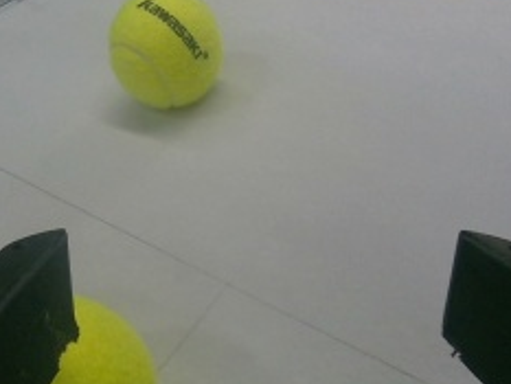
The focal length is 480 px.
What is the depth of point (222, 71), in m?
0.324
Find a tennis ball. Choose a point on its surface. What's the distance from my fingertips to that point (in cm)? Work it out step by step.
Where the fingertips would meet: at (251, 260), depth ≈ 11.2 cm
Tennis ball: at (165, 40), depth ≈ 25.4 cm
Forward = object depth − fingertip depth = 25.4 − 11.2 = 14.2 cm
Right of the fingertips ≈ -3.5 cm
Down from the fingertips ≈ -10.9 cm
Straight-line distance = √(forward² + right² + down²) = √(14.2² + (-3.5)² + (-10.9)²) = 18.2 cm
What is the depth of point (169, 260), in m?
0.219
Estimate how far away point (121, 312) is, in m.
0.203
